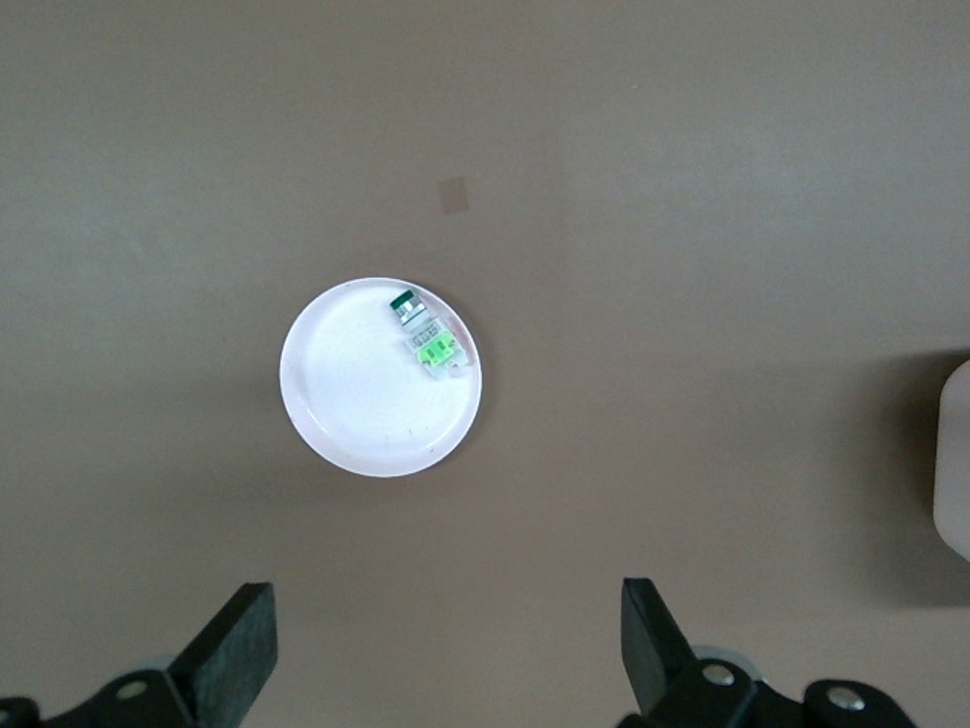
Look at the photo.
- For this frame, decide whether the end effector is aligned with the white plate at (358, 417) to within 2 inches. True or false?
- false
